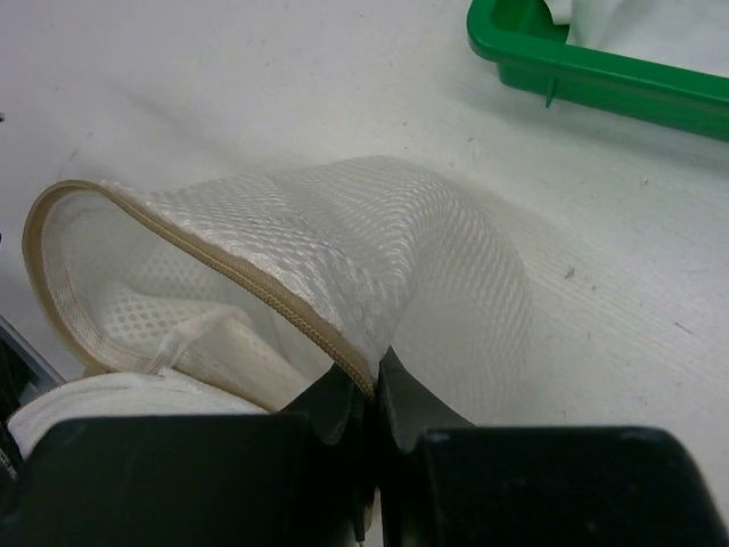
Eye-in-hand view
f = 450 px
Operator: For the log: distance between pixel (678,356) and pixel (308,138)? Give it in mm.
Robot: About 261 mm
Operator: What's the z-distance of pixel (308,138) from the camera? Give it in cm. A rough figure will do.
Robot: About 31 cm
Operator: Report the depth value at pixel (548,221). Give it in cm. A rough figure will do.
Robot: About 26 cm
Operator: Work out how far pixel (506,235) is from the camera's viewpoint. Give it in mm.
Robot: About 267 mm
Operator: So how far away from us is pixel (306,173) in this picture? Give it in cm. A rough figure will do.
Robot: About 30 cm
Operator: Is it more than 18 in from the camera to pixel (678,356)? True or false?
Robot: False
